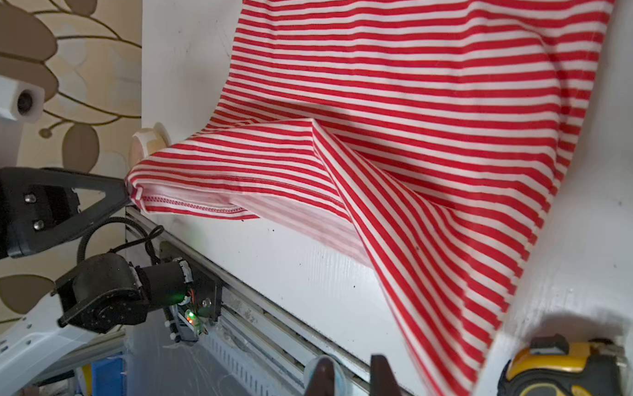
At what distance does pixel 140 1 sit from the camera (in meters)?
0.70

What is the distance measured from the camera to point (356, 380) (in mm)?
296

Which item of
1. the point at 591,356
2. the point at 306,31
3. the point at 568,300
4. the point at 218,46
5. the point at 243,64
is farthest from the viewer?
the point at 218,46

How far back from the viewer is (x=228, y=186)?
0.31 metres

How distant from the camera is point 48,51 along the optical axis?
2.034 ft

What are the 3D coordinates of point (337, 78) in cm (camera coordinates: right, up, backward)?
(2.1, 10.3, -28.6)

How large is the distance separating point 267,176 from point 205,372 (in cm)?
37.6

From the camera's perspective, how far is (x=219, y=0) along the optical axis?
0.44 metres

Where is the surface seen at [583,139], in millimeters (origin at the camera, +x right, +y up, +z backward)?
(156, 32, -163)

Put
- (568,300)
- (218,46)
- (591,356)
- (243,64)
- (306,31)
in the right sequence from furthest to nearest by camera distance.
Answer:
(218,46) → (243,64) → (306,31) → (568,300) → (591,356)

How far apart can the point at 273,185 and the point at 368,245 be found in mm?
129

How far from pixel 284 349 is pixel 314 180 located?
0.21 m

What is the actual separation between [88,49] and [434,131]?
2.375 ft

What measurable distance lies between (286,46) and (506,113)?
238 mm

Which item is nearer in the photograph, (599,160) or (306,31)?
(599,160)

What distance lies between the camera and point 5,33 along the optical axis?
58.2 cm

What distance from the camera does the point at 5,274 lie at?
2.112 ft

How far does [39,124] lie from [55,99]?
2.02 inches

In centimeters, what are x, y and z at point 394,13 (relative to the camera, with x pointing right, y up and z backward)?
(6.5, 14.1, -24.5)

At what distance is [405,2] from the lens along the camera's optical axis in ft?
0.78

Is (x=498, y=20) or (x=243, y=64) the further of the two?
(x=243, y=64)

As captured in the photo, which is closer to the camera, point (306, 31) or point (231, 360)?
point (306, 31)

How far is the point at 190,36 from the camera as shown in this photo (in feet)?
1.65
